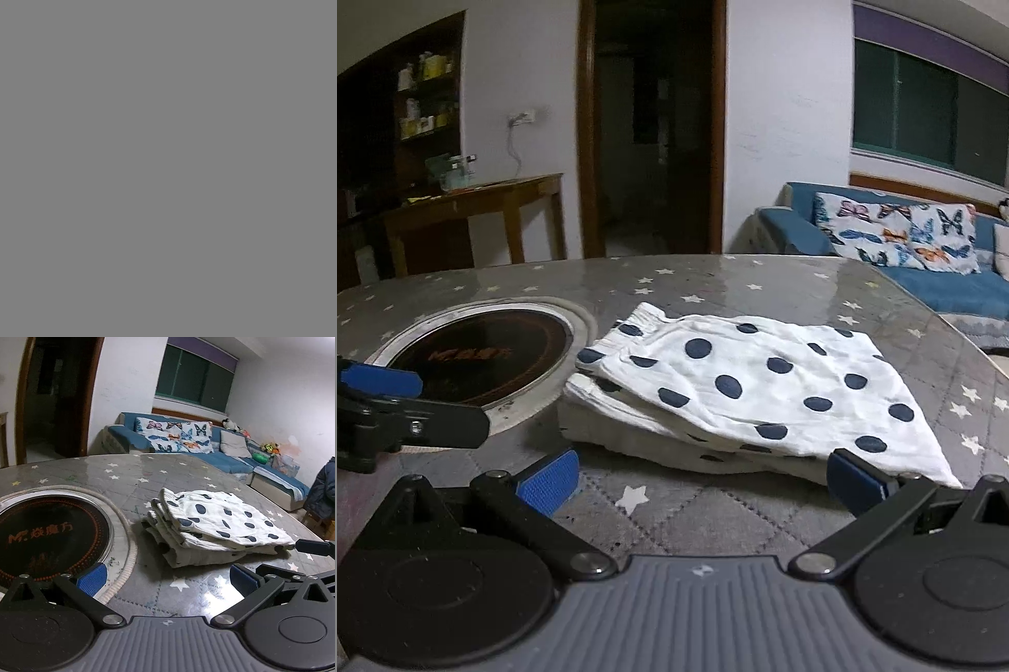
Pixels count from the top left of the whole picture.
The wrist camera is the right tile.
Between the round black induction hob at (485,352) and the grey star-patterned table at (805,274), the one that lies farther from the camera is the grey star-patterned table.
The scene depth at the wooden side table at (513,226) is 1.531 metres.
The distance between the lens and point (888,432) is 0.214 metres.
